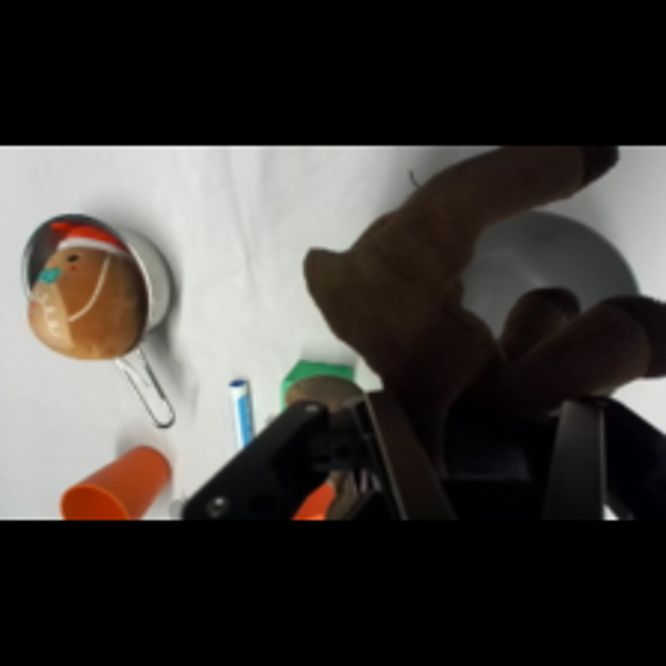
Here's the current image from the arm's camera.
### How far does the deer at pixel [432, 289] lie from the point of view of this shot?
The deer at pixel [432, 289] sits 0.125 m from the camera.

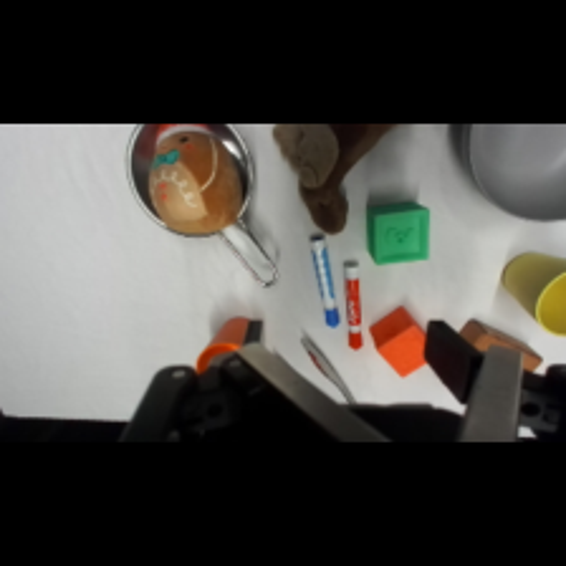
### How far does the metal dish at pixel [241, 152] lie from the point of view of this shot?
The metal dish at pixel [241, 152] sits 0.316 m from the camera.

